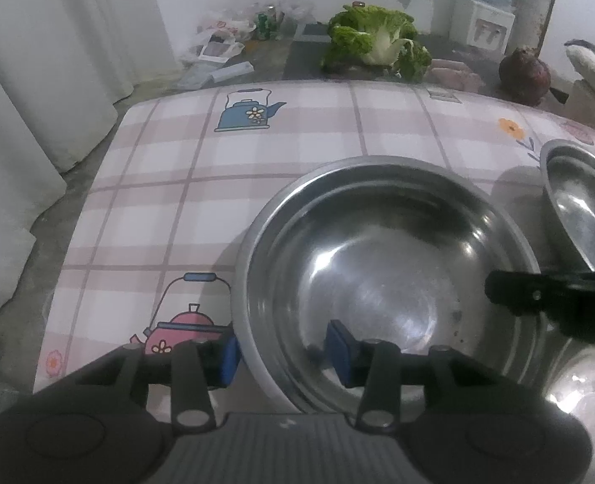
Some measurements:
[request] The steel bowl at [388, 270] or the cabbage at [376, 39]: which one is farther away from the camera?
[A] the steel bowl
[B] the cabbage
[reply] B
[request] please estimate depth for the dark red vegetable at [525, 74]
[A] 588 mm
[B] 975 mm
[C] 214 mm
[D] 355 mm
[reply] D
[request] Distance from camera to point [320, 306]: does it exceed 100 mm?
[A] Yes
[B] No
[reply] A
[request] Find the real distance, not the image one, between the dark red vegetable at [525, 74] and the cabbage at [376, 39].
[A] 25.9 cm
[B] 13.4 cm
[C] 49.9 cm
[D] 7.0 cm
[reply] A
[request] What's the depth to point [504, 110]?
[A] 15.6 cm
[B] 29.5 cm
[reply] B
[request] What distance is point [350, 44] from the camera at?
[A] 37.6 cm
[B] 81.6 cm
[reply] A
